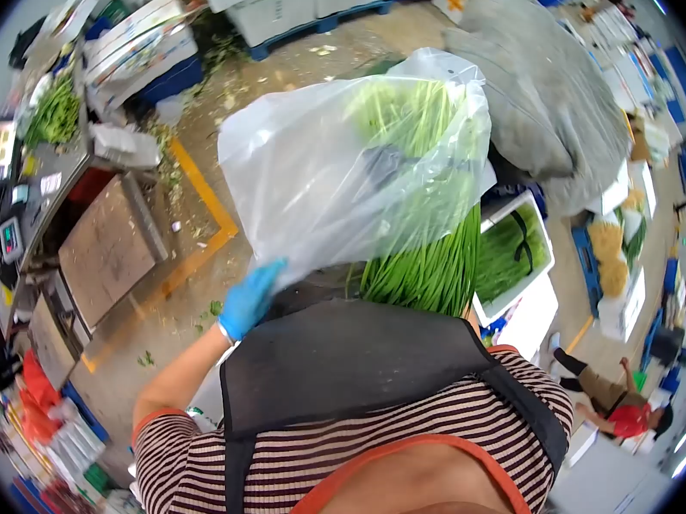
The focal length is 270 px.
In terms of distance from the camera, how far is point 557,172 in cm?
59.5

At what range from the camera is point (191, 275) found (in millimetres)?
1377

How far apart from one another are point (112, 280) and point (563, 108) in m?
1.85

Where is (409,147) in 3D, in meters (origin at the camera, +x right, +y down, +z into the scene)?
(0.089, -0.146, 0.325)

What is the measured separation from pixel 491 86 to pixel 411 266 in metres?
0.61

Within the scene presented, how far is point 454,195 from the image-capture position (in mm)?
328

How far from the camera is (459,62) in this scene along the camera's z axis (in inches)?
11.74

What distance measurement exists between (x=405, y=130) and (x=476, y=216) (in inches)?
6.69

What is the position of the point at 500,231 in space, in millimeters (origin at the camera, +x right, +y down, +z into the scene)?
(763, -121, 1122)

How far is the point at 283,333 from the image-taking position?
1.002ft

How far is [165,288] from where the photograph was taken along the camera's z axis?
1.34 metres

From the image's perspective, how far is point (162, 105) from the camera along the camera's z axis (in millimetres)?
1168

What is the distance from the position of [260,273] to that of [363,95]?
322 millimetres

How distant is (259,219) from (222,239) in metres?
1.09

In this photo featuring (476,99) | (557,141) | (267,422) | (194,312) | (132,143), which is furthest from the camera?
(194,312)

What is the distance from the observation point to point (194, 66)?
1.18m

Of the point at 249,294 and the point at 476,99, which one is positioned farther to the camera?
the point at 249,294

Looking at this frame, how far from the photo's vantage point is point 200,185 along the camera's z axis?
1.35 meters

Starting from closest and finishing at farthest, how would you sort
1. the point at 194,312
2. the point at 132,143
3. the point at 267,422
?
1. the point at 267,422
2. the point at 132,143
3. the point at 194,312

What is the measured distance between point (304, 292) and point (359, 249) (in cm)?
19.1

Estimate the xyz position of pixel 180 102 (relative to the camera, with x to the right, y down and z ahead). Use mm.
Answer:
(-1023, -979, 1231)

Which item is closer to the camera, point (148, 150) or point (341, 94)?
point (341, 94)
